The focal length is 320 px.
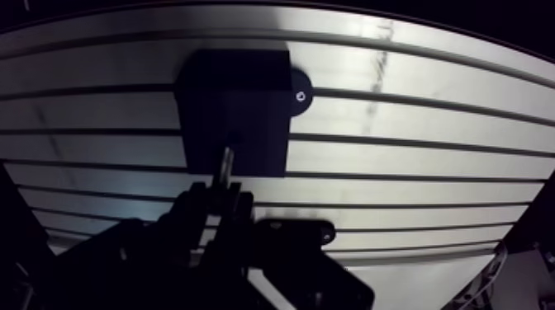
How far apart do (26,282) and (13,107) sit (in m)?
4.554

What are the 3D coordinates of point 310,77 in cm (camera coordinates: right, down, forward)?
(3.1, -7.2, 25.9)

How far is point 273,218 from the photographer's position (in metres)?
0.385

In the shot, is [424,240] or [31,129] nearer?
[31,129]

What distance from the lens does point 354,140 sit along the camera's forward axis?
308 millimetres

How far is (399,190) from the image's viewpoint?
352 mm

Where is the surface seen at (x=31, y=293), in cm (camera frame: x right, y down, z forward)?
(-326.5, 174.6, 306.2)

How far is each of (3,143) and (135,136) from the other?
213 mm

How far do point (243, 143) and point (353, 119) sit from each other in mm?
121

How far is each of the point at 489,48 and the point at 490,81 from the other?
0.037 m

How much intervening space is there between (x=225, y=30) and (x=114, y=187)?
0.236 m

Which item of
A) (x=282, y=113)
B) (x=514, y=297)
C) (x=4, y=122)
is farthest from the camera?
(x=514, y=297)

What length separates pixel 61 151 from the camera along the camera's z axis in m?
0.311

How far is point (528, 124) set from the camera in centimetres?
28.2

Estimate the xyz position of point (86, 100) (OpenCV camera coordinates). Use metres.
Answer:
(-0.186, -0.063, 0.268)

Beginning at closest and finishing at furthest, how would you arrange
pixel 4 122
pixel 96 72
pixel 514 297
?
1. pixel 96 72
2. pixel 4 122
3. pixel 514 297

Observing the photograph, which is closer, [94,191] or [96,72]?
[96,72]

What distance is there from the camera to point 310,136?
0.306 meters

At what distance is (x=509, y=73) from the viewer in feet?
0.812

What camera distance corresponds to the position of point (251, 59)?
0.226 metres

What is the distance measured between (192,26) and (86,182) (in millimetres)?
247

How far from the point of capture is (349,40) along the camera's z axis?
0.241 meters

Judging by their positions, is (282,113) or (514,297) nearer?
(282,113)
